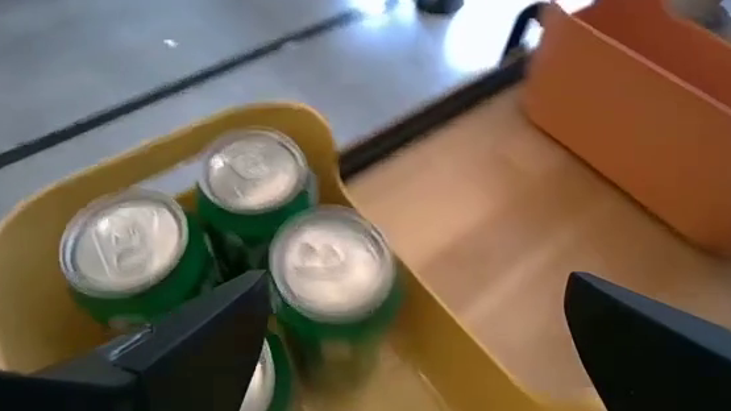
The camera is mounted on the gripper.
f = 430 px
Check which of point (37, 37) and point (34, 129) is farther from the camera.
I think point (37, 37).
So is point (124, 141) further from the camera than 0.9 m, would you say?
Yes.
Can you measure point (120, 124) to point (37, 37)?
Approximately 0.7 m.
Estimate the true distance between point (266, 58) and point (34, 129).
Estimated: 0.9 m.
Less than 4.6 m from the camera: is that where point (282, 29) is?
Yes.
Does point (120, 124) or point (482, 370) sit farther from the camera?
Point (120, 124) is further.
